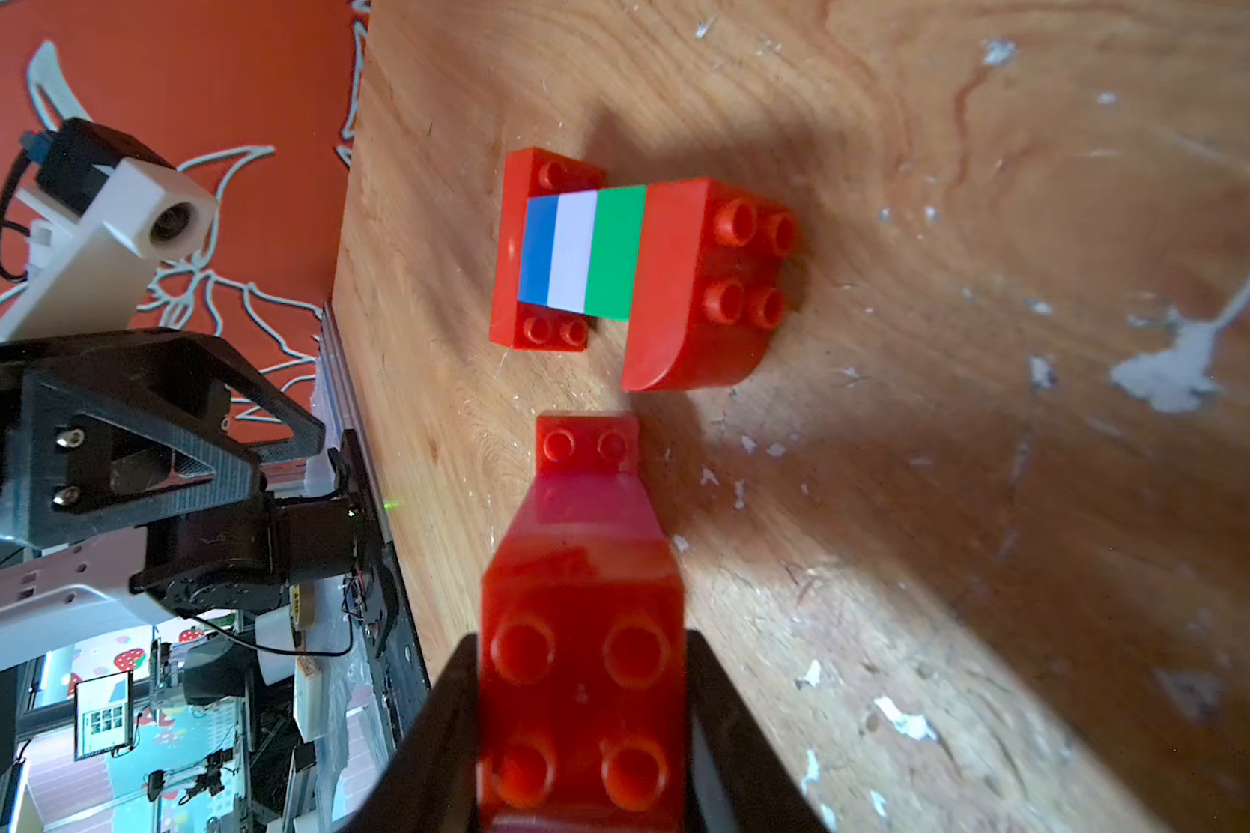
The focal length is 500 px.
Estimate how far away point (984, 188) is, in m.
0.095
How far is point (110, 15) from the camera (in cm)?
42.7
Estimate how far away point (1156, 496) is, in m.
0.078
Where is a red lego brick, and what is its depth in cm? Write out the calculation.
Pixel: (584, 643)
Opposite edges: (481, 621), (682, 622)
Size in pixels = sqrt((682 - 481)^2 + (622 - 621)^2) = 201 px
Actual size ≈ 3.1 cm
Depth = focal length * actual size / size in pixels = 500 * 3.1 / 201 = 7.7 cm
